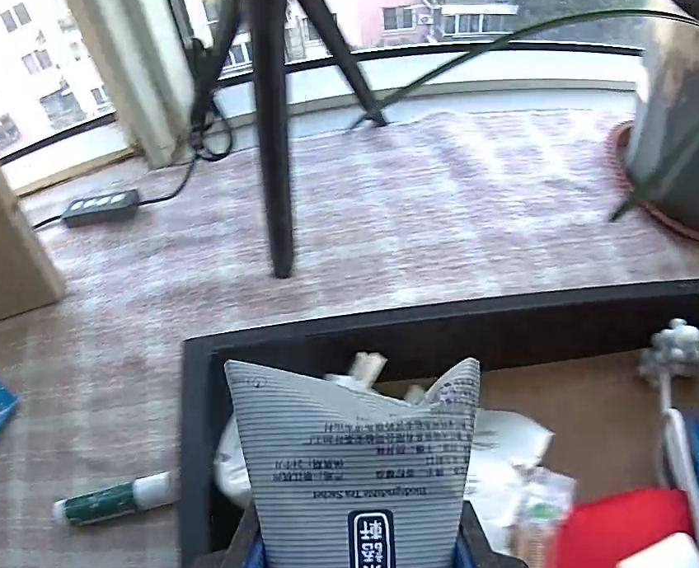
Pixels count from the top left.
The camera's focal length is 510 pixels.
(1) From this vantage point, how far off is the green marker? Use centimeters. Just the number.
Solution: 21
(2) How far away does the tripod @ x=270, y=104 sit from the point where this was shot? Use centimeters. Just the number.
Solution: 22
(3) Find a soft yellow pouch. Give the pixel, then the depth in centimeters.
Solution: No soft yellow pouch in view.
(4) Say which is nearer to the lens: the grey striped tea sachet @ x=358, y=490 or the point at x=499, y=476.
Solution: grey striped tea sachet @ x=358, y=490
